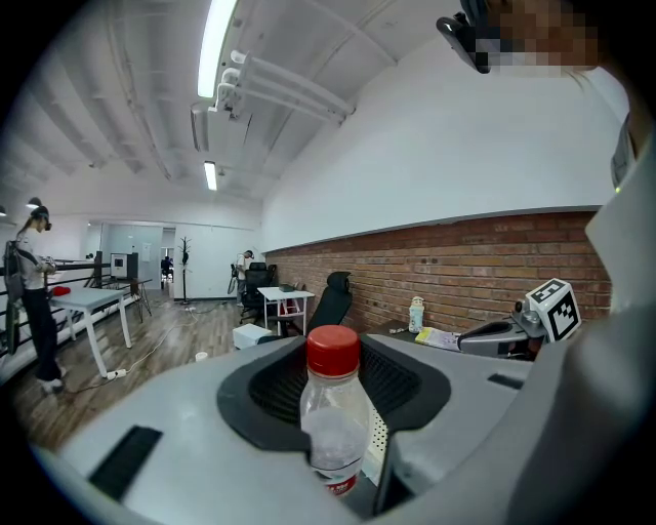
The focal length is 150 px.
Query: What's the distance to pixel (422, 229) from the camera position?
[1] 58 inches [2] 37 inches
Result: [2] 37 inches
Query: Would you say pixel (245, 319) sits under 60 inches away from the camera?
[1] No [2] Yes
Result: [1] No
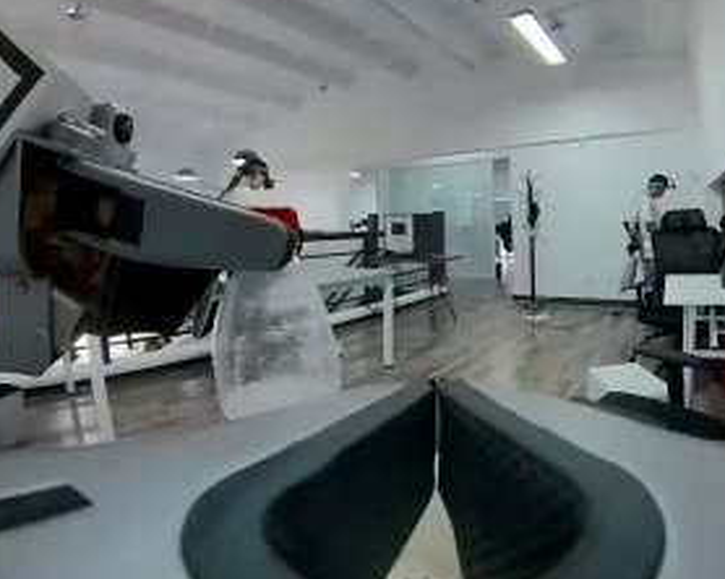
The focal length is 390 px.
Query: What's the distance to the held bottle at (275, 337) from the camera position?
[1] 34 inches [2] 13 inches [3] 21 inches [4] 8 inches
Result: [4] 8 inches
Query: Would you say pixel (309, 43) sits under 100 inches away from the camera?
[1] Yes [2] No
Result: [2] No
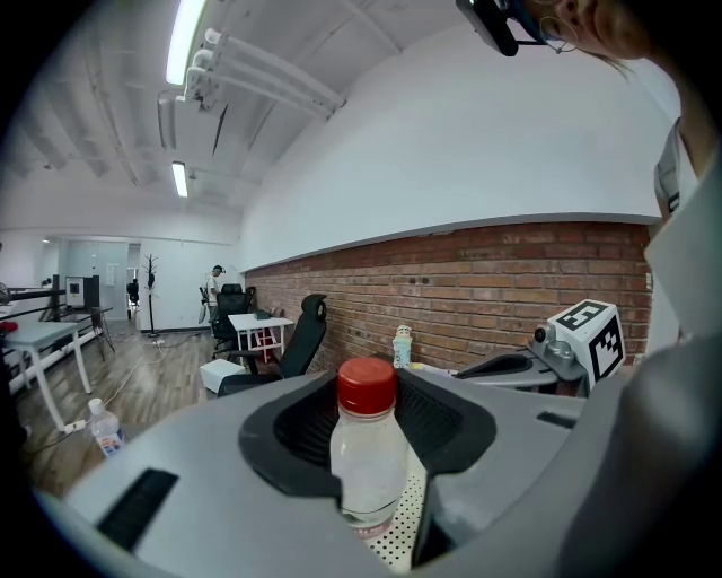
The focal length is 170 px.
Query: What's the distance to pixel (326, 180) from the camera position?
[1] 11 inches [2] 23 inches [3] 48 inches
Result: [3] 48 inches
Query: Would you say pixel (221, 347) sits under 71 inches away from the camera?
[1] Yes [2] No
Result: [2] No
